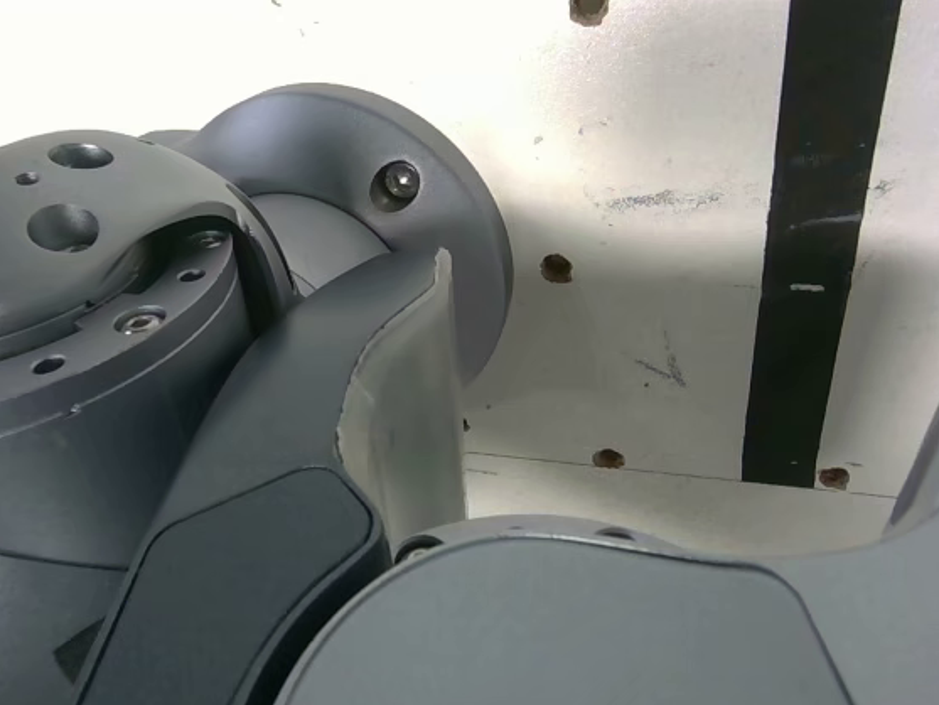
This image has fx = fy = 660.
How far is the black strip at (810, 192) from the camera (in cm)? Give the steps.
Physical size ≈ 2.0 cm
Opposite edges: (773, 186), (864, 203)
Size in the image = √((864 − 773)² + (203 − 186)²) = 93 px
Depth = focal length × physical size ÷ size in the image = 660 × 2.0 ÷ 93 = 14.2 cm
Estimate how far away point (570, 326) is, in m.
0.190
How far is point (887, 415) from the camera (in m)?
0.176
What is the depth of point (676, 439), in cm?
20.0
